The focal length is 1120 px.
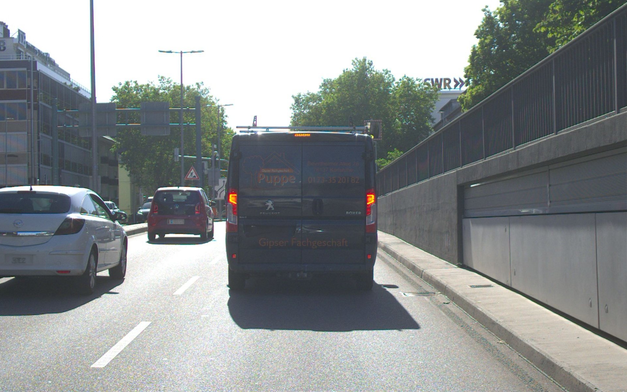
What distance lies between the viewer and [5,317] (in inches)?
493

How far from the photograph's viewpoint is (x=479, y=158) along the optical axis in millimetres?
18748

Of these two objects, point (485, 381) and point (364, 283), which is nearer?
point (485, 381)

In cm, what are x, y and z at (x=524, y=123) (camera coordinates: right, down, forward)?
(275, -93, 1462)

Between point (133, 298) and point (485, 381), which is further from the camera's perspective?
point (133, 298)

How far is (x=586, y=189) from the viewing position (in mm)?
10435

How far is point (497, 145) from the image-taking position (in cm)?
1689

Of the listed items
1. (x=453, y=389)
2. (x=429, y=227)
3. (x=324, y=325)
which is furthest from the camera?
(x=429, y=227)

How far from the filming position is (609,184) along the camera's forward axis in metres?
9.63

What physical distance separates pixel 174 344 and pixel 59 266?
12.0 ft

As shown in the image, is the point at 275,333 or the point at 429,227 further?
the point at 429,227

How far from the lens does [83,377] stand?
864cm

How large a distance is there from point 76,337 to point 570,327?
479 centimetres

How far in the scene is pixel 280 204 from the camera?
14.4 m

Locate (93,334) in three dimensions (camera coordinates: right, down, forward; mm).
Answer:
(-2183, 1367, 11149)

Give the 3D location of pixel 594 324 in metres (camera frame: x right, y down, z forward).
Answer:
(2.52, 1.15, 10.10)

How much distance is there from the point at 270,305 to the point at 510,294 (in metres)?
2.94

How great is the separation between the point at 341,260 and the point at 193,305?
202 cm

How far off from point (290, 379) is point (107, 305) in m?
5.54

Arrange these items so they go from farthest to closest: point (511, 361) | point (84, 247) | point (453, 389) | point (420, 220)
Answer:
1. point (420, 220)
2. point (84, 247)
3. point (511, 361)
4. point (453, 389)

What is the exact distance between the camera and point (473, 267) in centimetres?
1758

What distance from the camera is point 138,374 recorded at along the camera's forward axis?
8.96 metres

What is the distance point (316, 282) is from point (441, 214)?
720cm
